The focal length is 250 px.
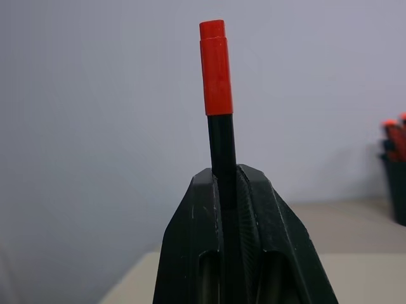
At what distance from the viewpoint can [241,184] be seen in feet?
0.273

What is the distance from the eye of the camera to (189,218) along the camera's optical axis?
68 mm

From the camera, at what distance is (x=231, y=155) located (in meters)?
0.095

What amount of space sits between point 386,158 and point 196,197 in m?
0.457

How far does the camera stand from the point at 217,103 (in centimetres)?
9.4

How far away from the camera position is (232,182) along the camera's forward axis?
0.094 m

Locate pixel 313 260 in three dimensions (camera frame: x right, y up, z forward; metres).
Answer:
(0.026, -0.026, 0.059)

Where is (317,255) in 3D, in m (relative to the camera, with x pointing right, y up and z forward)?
(0.028, -0.025, 0.060)

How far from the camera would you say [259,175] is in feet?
0.277

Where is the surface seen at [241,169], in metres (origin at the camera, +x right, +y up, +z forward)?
(0.014, -0.006, 0.092)

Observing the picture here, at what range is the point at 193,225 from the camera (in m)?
0.065

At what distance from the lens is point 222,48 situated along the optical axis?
0.091 metres

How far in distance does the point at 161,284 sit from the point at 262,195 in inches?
1.39

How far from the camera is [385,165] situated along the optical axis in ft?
1.371
